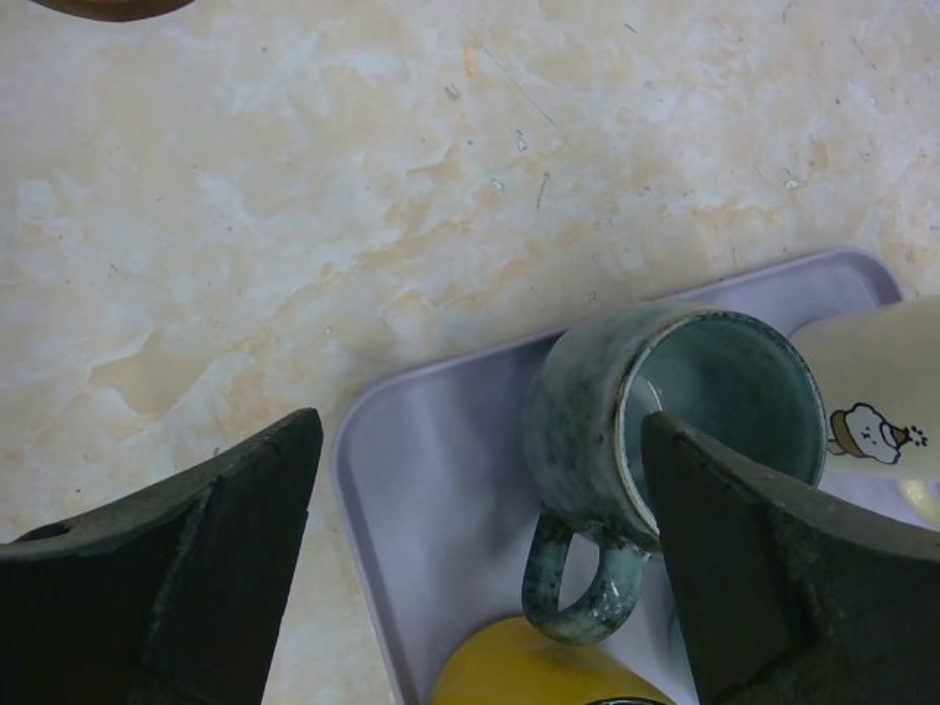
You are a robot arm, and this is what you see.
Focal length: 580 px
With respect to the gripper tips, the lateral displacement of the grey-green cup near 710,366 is 4 in right.
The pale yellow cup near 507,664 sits 4 in from the gripper's fingertips.
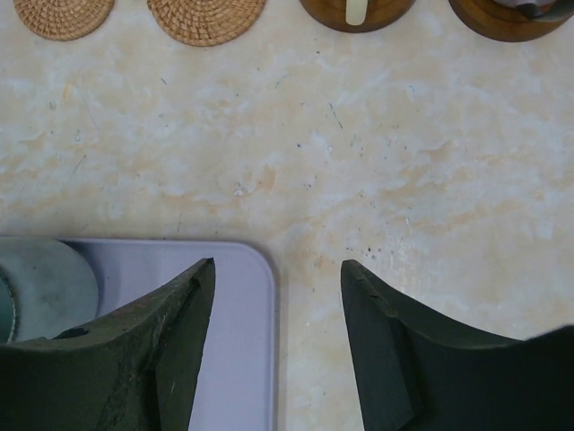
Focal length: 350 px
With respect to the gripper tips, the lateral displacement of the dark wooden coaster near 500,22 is 7 in right.
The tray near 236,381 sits 7 in from the gripper's fingertips.
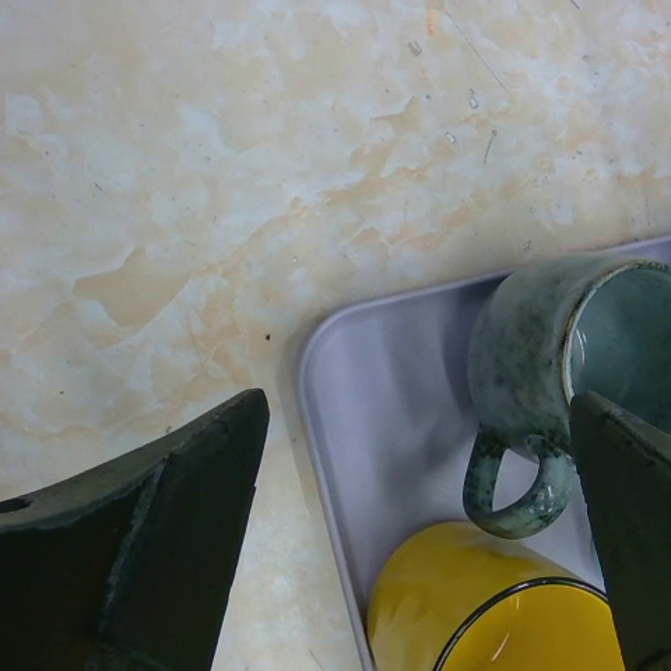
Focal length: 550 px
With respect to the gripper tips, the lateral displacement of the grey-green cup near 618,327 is 4 in right.
